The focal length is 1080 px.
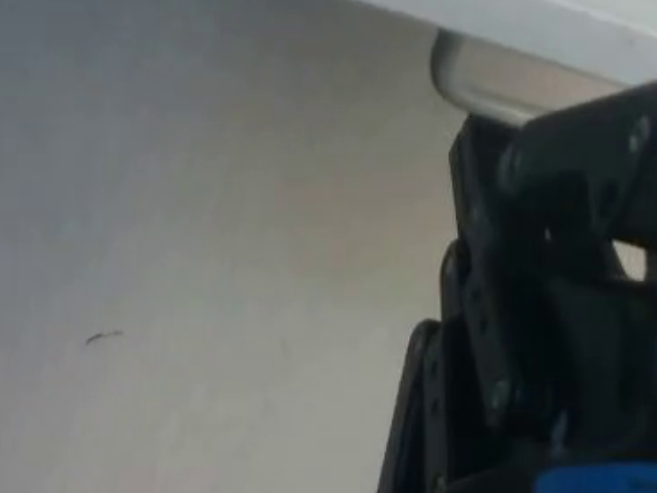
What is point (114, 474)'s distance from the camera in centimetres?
49.2

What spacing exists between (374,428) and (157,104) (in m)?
0.180

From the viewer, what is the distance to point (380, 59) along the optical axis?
46.5cm

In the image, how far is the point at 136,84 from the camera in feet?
1.482

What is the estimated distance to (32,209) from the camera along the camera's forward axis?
1.499 ft

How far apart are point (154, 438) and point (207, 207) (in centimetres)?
11.0

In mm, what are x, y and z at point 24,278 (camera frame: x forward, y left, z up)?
(464, 129, -14)

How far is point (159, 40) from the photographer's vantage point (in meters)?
0.449

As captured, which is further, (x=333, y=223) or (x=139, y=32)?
(x=333, y=223)

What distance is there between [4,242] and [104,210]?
1.68 inches

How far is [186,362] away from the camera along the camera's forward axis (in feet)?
1.592

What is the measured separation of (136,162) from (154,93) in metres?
0.030

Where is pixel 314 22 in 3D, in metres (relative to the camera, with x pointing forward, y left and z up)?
(0.457, 0.006, 0.093)

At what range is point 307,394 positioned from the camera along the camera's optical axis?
499mm

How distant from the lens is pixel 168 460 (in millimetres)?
495

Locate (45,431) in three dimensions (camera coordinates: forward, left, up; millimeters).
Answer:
(482, 125, -82)

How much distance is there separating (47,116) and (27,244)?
0.179ft

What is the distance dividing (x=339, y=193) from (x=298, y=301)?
0.173ft

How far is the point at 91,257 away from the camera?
0.466 metres

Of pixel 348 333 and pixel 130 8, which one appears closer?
pixel 130 8

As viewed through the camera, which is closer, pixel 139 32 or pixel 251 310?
pixel 139 32
